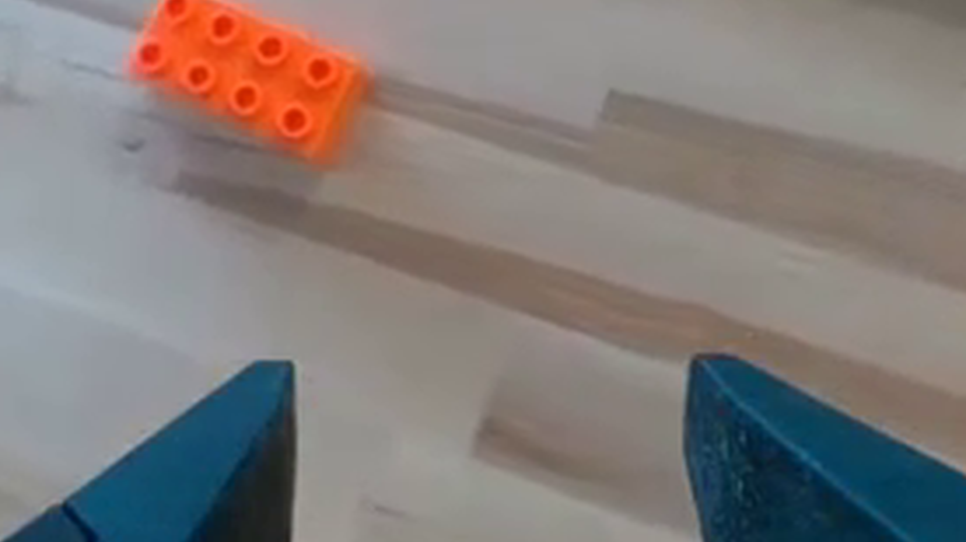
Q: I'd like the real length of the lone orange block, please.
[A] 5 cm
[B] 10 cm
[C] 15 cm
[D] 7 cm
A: [D] 7 cm
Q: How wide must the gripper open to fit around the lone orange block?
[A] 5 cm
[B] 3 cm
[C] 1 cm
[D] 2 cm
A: [B] 3 cm
